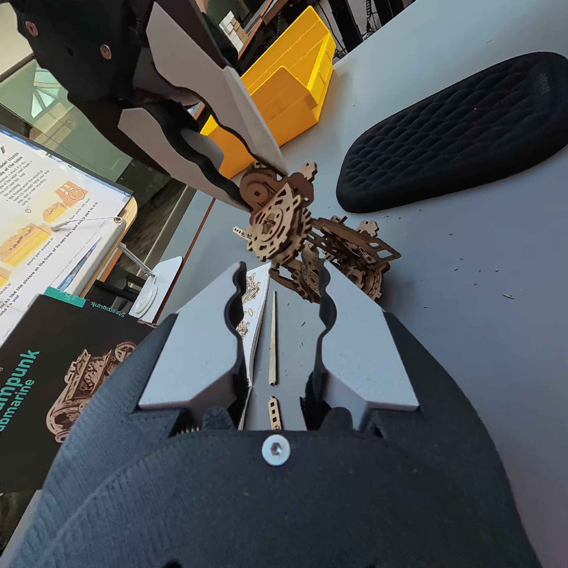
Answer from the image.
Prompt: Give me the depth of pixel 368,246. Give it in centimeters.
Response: 16.0 cm

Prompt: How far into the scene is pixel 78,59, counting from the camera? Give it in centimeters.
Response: 13.4 cm

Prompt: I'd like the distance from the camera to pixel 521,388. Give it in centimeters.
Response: 12.3 cm

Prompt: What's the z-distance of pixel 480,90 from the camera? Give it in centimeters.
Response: 20.6 cm

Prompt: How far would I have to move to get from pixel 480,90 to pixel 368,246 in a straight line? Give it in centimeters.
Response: 18.8 cm

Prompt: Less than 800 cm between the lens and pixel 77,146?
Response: Yes

